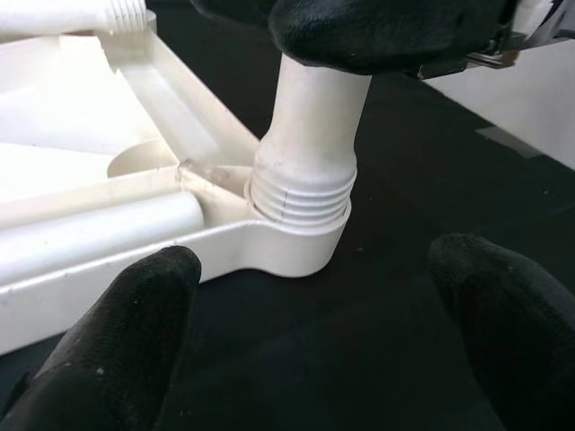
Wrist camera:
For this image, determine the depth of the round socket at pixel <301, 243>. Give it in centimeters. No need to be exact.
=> About 17 cm.
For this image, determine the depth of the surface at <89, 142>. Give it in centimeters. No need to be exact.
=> About 24 cm.
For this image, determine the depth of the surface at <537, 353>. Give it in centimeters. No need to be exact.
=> About 6 cm.
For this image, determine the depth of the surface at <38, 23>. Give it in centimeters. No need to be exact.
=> About 29 cm.
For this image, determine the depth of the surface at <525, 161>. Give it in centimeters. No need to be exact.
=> About 34 cm.
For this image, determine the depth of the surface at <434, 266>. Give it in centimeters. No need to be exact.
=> About 10 cm.
